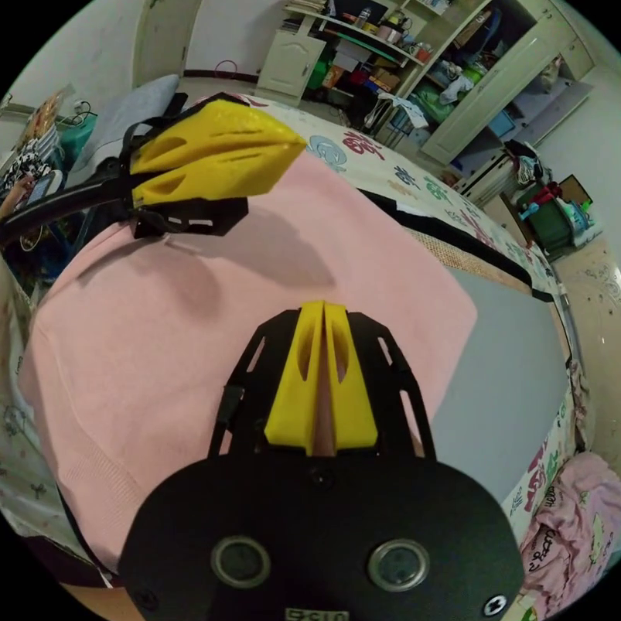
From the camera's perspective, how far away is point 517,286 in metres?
0.619

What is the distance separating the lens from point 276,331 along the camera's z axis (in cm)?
10.0

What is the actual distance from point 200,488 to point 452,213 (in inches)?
31.50

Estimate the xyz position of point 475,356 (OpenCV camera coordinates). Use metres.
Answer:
(0.317, 0.088, 0.337)

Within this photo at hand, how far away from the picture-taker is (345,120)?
1950 mm

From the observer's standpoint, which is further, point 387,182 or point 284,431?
point 387,182

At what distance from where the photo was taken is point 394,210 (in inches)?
15.74

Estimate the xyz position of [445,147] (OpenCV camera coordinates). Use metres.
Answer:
(1.733, -2.161, 2.028)

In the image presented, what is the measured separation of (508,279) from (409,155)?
2.508 metres

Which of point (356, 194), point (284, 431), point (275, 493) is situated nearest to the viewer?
point (275, 493)

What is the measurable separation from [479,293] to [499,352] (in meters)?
0.152

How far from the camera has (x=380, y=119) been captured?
5.913ft

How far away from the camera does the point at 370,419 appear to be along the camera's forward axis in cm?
6.3

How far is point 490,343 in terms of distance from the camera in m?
0.376

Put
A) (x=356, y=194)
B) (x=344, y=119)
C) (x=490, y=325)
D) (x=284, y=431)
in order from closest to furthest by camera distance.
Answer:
(x=284, y=431) < (x=356, y=194) < (x=490, y=325) < (x=344, y=119)

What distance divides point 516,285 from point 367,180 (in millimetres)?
739

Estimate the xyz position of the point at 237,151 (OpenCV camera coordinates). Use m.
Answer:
(-0.028, -0.058, 0.066)

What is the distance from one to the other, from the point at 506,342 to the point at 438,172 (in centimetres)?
302.5

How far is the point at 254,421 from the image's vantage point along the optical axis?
6.5cm

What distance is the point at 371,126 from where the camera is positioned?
72.37 inches

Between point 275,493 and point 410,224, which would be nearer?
point 275,493

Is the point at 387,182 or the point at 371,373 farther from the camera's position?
the point at 387,182

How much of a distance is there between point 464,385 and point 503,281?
52.7 cm
